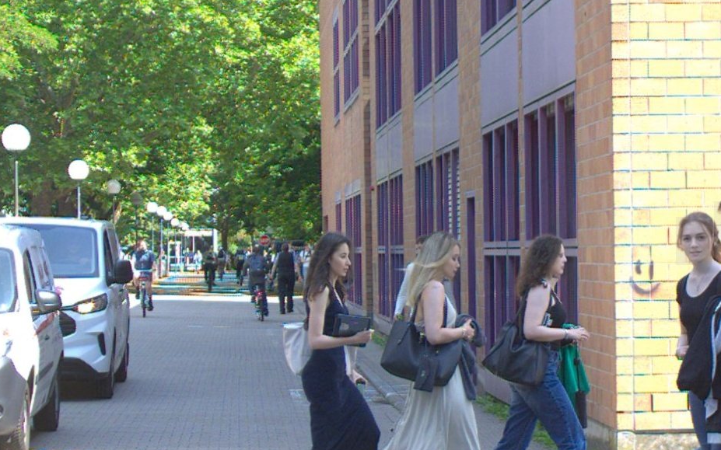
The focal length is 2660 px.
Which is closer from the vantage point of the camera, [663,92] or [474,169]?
[663,92]

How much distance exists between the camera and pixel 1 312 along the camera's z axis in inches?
784

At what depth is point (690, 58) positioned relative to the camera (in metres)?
18.2

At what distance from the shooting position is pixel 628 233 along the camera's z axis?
18.6 m

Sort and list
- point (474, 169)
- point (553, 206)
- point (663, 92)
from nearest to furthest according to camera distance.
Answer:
point (663, 92), point (553, 206), point (474, 169)

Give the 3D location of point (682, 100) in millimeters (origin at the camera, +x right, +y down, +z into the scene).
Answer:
(2190, -840, 18184)

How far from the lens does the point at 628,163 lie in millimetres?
18621

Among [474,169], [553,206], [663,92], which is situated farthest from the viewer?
[474,169]

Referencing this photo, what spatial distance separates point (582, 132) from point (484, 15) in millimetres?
13556

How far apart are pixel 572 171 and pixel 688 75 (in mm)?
5499

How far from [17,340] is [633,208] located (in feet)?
15.1

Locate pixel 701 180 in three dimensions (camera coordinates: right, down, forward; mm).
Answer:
(2319, -298, 18216)

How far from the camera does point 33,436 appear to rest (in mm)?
19593

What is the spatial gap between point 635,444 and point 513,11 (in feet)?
33.8

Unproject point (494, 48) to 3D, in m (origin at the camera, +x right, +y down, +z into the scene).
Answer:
(1.47, -1.93, 29.41)

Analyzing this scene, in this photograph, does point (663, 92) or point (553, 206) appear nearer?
point (663, 92)

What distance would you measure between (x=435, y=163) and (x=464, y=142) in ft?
17.4

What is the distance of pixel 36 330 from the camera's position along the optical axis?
19.6 m

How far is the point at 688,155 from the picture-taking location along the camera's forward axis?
59.8ft

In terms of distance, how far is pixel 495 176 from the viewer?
1157 inches

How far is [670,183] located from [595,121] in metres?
1.96

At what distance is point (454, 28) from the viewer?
38.8 meters
